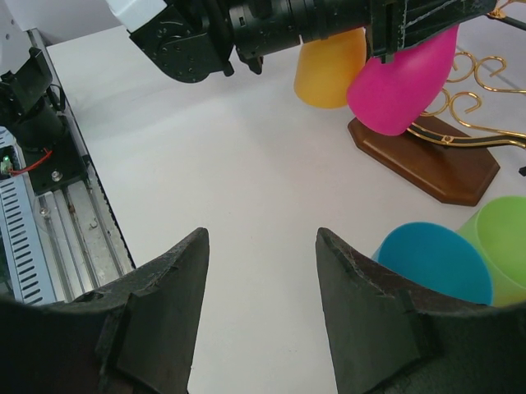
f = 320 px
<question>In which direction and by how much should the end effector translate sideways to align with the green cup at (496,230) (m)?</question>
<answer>It's 0.205 meters right.</answer>
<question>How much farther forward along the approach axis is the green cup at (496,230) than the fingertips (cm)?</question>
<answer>Something like 7.1 centimeters.</answer>
